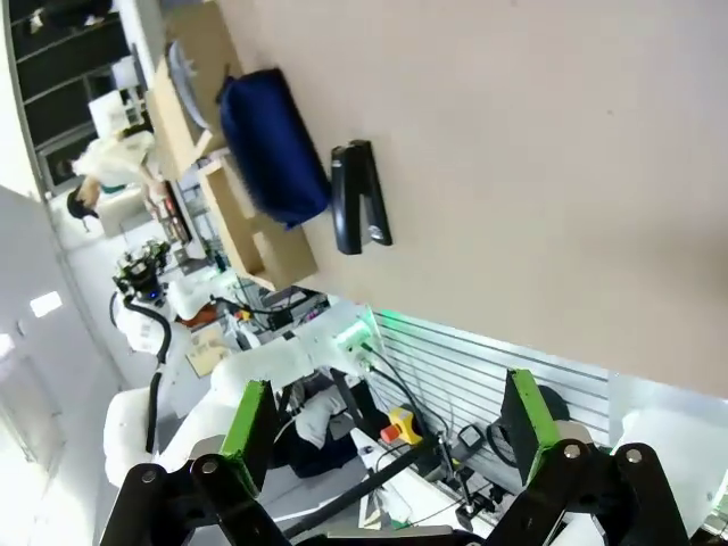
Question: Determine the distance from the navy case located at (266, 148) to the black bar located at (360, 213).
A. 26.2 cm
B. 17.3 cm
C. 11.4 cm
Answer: B.

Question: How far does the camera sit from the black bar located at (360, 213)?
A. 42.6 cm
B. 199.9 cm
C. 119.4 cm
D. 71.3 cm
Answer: A.

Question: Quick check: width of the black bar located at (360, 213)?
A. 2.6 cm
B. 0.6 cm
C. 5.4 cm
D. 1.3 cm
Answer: C.

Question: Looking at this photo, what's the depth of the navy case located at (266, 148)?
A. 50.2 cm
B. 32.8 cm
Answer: A.

